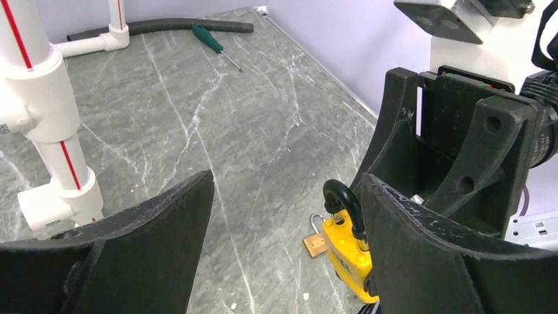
gripper tip distance to the padlock at <316, 245> (centimeters)	39
